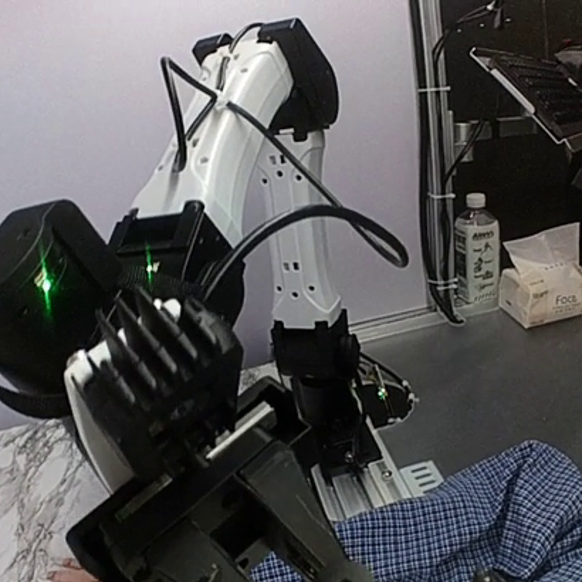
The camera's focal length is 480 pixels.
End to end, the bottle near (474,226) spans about 185mm.
